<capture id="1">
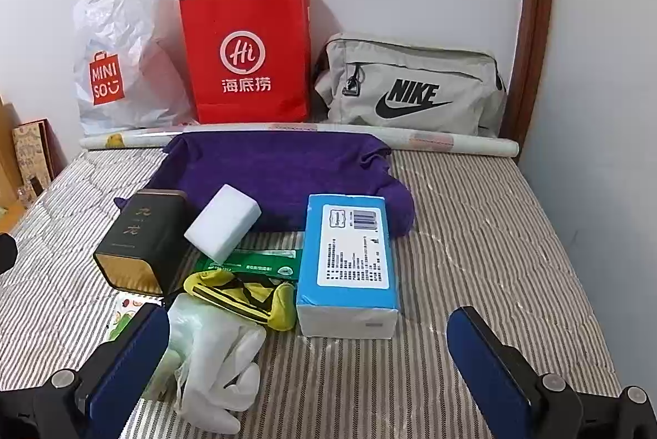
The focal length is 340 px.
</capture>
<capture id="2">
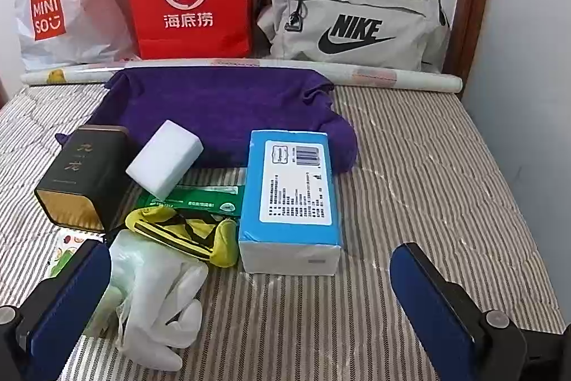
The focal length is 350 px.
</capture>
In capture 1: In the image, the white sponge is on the left.
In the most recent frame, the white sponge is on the left.
